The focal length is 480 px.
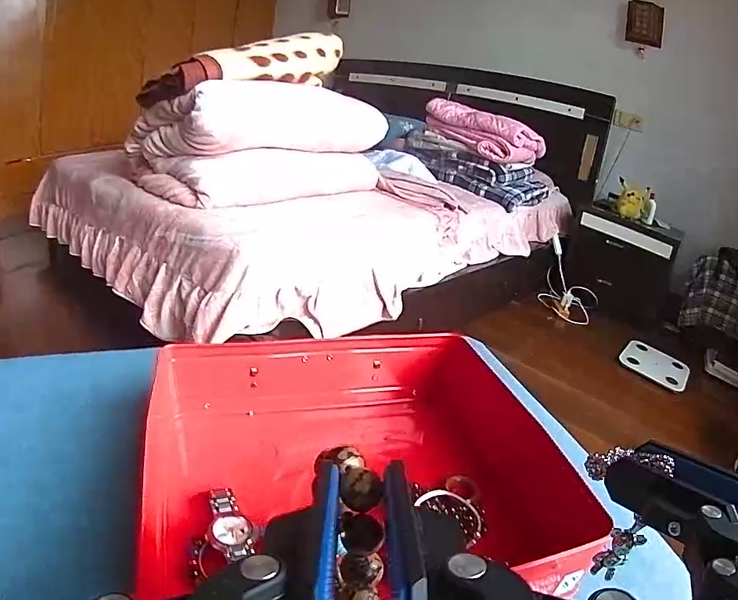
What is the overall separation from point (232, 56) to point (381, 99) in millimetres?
2082

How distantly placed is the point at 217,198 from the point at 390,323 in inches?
22.65

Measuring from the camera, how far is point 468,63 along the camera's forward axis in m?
2.58

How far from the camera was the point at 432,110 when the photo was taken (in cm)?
182.1

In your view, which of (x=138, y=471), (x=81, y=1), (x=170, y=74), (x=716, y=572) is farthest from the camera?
(x=81, y=1)

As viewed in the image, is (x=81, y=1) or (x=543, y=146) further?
(x=81, y=1)

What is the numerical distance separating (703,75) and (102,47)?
3570 mm

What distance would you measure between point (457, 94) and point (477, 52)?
297 mm

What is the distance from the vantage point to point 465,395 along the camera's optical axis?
1.272ft

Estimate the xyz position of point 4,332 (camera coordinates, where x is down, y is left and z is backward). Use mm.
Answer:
(82, 1354, -1413)

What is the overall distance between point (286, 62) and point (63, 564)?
3.974 ft

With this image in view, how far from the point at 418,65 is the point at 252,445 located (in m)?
2.91

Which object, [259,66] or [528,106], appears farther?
[528,106]

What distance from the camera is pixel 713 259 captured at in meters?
1.76

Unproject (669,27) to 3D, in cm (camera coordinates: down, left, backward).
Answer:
(-141.7, -149.8, -178.7)

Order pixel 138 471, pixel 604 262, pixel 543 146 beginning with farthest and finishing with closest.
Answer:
pixel 604 262 > pixel 543 146 > pixel 138 471

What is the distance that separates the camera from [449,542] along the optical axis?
82mm

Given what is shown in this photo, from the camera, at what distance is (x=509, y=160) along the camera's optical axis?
168.1 cm

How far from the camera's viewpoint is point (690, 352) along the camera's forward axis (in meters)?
1.83

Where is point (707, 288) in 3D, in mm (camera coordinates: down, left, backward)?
(-92, -1503, -1756)

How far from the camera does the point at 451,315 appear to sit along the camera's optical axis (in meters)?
1.63

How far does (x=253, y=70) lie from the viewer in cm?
107.8

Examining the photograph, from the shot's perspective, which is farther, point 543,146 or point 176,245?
point 543,146
